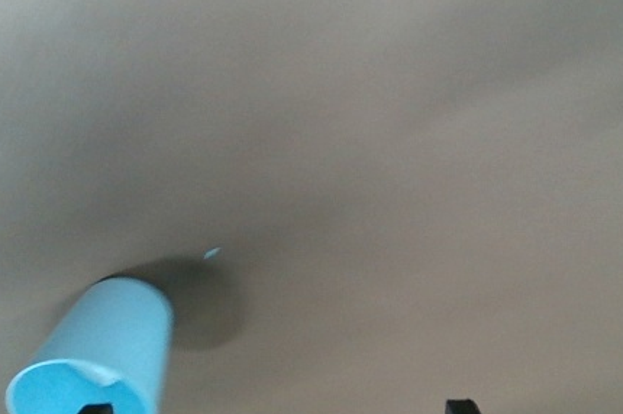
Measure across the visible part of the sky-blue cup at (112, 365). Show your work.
True size ≈ 6.2 cm
Edges: (36, 353), (164, 374)
Apparent size = √((164 − 36)² + (374 − 353)²) = 130 px
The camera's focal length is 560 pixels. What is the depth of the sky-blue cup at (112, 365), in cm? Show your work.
Depth = focal length × true size ÷ apparent size = 560 × 6.2 ÷ 130 = 26.7 cm
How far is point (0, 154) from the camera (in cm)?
30.7
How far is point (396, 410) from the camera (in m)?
0.40
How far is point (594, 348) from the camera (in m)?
0.37
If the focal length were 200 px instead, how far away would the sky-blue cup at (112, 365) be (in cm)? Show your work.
Depth = focal length × true size ÷ apparent size = 200 × 6.2 ÷ 130 = 9.5 cm
